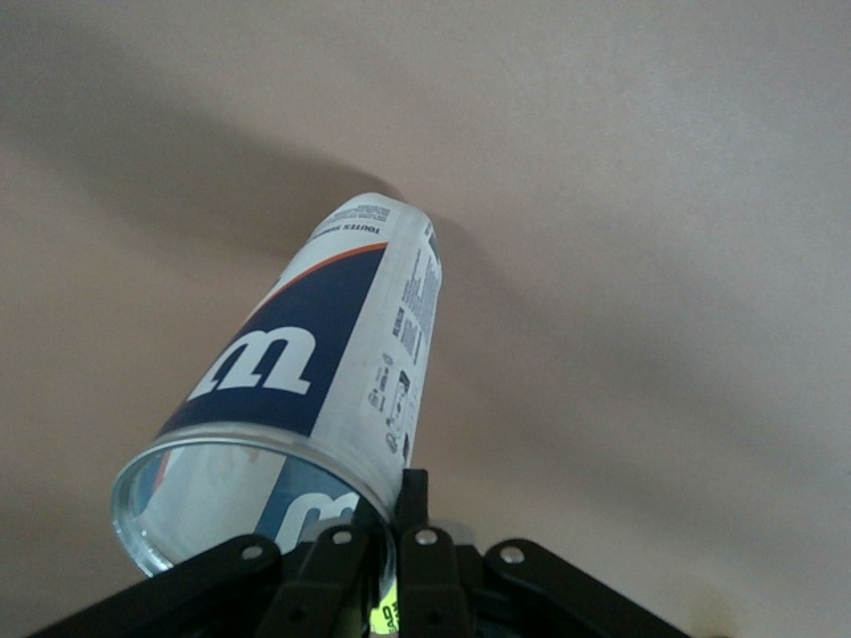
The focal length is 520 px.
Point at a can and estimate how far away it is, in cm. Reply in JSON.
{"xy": [294, 432], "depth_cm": 12.1}
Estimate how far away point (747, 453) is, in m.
0.452
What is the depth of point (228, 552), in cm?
11.1
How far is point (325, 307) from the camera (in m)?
0.165
